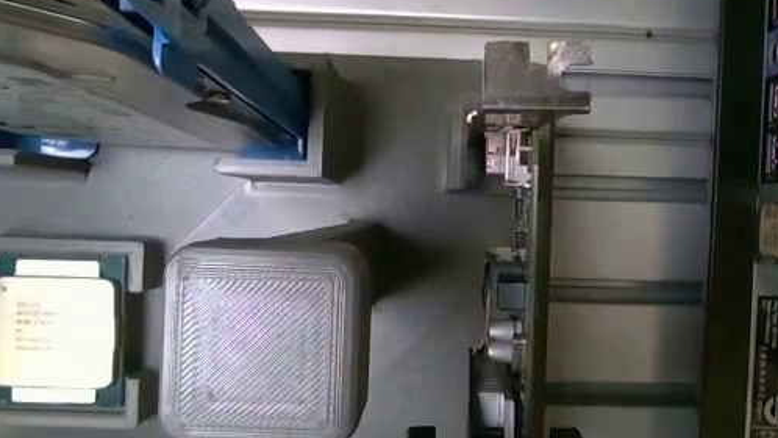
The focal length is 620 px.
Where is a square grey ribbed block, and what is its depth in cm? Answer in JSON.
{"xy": [263, 340], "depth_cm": 8.5}
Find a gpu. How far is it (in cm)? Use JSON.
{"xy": [527, 279], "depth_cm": 15.5}
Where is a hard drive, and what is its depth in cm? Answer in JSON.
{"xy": [103, 14], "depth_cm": 8.8}
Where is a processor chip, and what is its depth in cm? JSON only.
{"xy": [53, 330], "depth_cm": 20.9}
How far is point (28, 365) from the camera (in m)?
0.21
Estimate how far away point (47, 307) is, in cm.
20.9
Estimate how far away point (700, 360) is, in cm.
23.6
